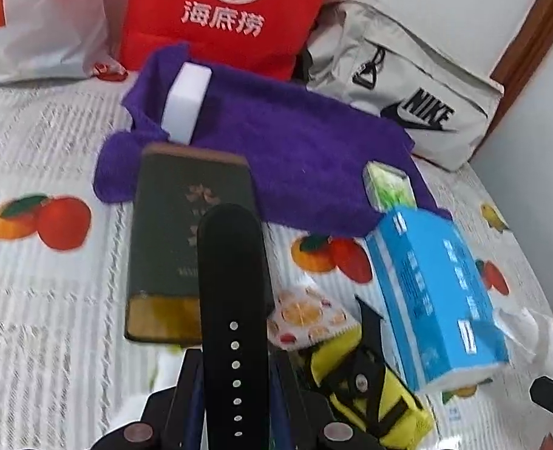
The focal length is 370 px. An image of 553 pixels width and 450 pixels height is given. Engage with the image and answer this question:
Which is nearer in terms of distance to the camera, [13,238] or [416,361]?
[13,238]

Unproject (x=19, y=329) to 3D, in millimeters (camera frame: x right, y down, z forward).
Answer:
(-156, 61, 182)

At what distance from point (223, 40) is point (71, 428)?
1.410ft

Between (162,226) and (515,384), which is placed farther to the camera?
(515,384)

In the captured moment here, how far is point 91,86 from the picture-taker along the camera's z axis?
364 mm

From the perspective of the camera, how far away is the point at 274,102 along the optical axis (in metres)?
0.46

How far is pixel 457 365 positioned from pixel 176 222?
0.21m

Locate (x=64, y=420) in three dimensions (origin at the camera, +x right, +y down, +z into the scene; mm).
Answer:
(-115, 106, 160)

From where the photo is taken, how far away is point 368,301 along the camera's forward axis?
0.31 meters

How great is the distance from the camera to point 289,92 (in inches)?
17.86

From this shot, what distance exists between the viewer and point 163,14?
0.38 metres

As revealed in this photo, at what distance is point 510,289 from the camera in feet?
1.44

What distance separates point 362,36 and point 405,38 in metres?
0.06

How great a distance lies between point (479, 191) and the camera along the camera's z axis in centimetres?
60.3

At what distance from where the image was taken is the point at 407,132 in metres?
0.50

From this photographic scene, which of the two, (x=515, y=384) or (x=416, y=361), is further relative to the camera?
(x=515, y=384)

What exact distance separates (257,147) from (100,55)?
0.746 feet

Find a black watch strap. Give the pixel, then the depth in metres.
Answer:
[233,325], 0.101 metres
